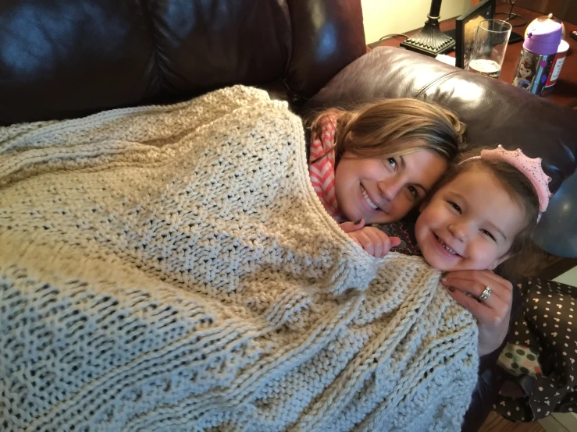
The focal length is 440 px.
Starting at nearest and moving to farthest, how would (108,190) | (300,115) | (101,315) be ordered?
(101,315), (108,190), (300,115)

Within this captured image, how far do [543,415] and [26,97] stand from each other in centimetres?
140

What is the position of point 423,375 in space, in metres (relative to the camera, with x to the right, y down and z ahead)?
(0.25, 0.30, 0.83)

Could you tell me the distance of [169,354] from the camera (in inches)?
28.8

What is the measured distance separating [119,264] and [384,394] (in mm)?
551

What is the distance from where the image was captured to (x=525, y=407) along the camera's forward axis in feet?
3.62

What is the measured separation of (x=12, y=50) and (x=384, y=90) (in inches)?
35.6

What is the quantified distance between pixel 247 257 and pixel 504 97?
2.56ft

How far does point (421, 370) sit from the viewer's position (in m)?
0.83

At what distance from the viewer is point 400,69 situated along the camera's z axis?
50.3 inches

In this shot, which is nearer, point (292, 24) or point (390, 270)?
point (390, 270)

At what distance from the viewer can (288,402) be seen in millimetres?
785

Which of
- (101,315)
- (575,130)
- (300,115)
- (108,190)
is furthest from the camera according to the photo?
(300,115)

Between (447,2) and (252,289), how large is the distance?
190 centimetres

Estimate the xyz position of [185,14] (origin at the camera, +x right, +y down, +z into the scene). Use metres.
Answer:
(-0.25, -0.50, 1.09)

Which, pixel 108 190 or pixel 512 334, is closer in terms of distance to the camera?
pixel 108 190

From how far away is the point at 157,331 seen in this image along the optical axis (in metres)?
0.73

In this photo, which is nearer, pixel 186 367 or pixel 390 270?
pixel 186 367

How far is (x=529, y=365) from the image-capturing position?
3.63 feet

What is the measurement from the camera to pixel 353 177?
3.48 ft

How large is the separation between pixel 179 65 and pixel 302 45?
1.20 feet

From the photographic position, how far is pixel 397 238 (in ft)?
3.18

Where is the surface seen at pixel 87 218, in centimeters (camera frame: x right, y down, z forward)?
(-39, 1, 87)
